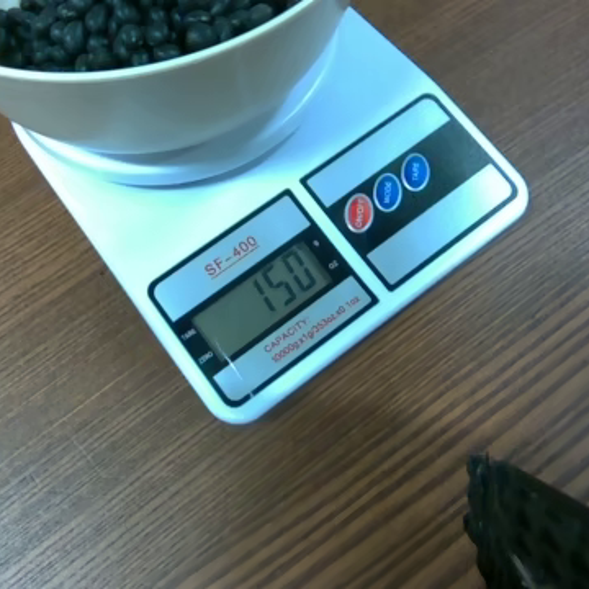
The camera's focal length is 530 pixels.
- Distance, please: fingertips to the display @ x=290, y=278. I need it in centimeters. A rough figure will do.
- 11 centimeters
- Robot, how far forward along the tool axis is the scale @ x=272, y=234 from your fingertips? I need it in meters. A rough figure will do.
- 0.12 meters
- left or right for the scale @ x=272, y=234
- right
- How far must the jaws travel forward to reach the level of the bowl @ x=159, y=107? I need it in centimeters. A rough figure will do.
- 8 centimeters
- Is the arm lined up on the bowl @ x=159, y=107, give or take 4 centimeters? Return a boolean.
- false
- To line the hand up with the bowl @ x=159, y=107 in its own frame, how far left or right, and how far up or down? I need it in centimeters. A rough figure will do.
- left 2 centimeters, then up 5 centimeters
